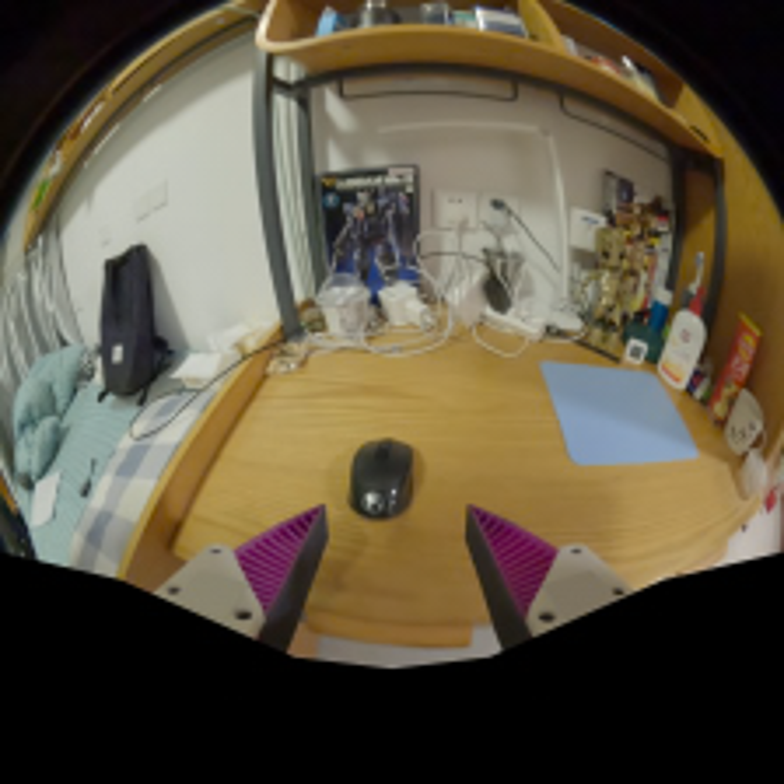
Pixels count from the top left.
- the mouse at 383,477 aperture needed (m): 0.057
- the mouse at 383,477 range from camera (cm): 28.0
